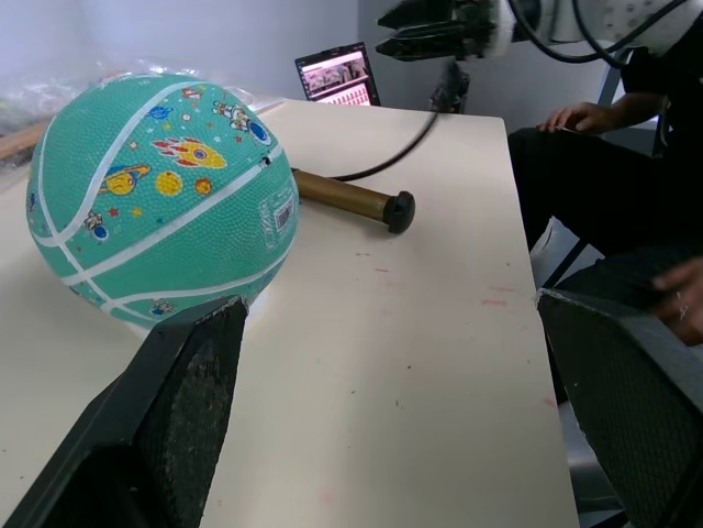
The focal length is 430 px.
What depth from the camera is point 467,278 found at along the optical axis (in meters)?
0.38

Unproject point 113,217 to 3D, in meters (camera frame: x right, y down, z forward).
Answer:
(-0.122, -0.024, 0.222)

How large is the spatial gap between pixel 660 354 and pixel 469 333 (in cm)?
26.2

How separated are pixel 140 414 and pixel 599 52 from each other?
0.43 m

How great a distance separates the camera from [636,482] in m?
0.07

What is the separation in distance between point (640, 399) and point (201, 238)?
0.22 meters

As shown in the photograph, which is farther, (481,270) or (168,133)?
(481,270)

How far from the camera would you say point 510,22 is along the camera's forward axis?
0.35 m

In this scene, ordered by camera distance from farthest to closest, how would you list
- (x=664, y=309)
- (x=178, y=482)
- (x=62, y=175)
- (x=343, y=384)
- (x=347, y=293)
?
1. (x=664, y=309)
2. (x=347, y=293)
3. (x=343, y=384)
4. (x=62, y=175)
5. (x=178, y=482)

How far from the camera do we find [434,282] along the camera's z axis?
37.0 cm

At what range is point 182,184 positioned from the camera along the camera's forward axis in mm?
230

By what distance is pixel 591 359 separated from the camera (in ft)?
0.27

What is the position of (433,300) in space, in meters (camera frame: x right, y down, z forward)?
(0.067, 0.030, 0.350)

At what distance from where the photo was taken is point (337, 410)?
10.29 inches

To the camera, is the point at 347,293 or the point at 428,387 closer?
the point at 428,387

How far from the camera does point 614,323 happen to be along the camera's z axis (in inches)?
2.92

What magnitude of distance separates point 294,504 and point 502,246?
1.000 feet

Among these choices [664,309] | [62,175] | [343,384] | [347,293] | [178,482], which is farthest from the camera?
[664,309]

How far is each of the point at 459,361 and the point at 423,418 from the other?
56 mm

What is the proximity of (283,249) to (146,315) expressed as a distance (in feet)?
0.31

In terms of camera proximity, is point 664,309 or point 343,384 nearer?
point 343,384

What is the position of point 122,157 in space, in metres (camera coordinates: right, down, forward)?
(-0.118, -0.055, 0.224)

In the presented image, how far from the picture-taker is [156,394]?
60 mm
